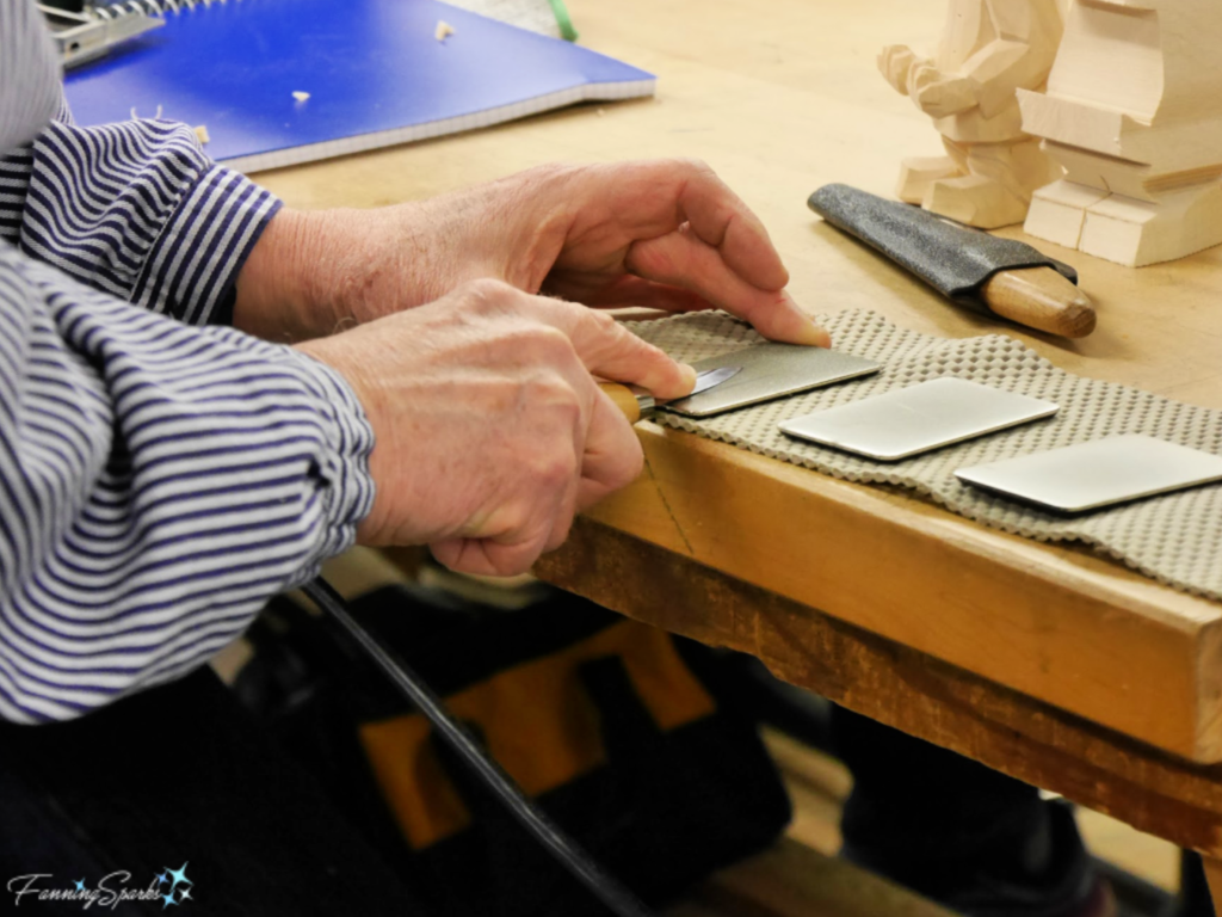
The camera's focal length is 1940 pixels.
Q: Tell me the distance between the rectangular metal plate at (x=918, y=418) and the shirt cuff at (x=339, y=460).
A. 227 mm B. 123 mm
A: A.
Q: Which of the rectangular metal plate at (x=918, y=418) and pixel (x=5, y=517) is at the front, depth-wise?
A. the rectangular metal plate at (x=918, y=418) B. pixel (x=5, y=517)
A: B.
Q: How far does the shirt cuff at (x=339, y=460) lie from the point of view of this shot?
A. 318 mm B. 698 mm
A: B.
Q: How far is the carving knife at (x=963, y=260) from where the picture was taken?
A. 1342 mm B. 3056 mm C. 890 mm D. 2025 mm
A: C.
